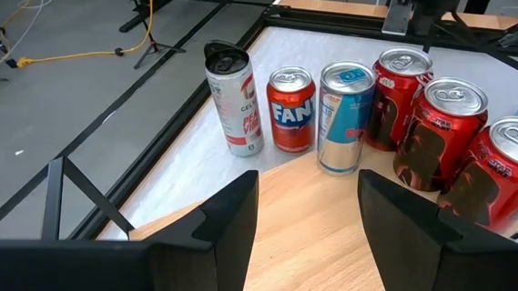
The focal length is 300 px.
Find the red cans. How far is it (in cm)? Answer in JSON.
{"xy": [442, 132], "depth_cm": 26.3}
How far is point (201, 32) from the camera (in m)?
2.578
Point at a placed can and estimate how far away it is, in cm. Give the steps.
Position in the image: (345, 117)
Endpoints: (317, 115), (367, 119)
Size in the image = √((367 - 317)² + (119 - 115)²) = 50 px
Actual size ≈ 5.2 cm
Depth = focal length · actual size / size in the image = 300 · 5.2 / 50 = 31.2 cm
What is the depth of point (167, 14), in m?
2.862
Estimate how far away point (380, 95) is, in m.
0.323
